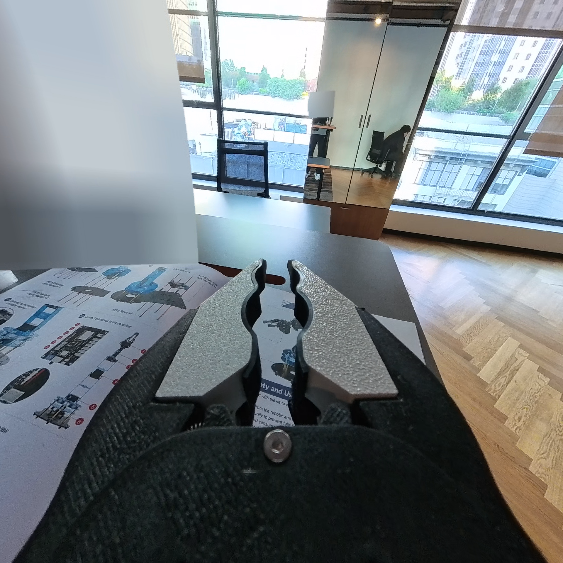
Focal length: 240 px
depth of the spot at (362,209): 2.6 m
the spot at (286,30) distance to camera: 2.4 m
the spot at (413,81) depth from viewpoint: 2.0 m
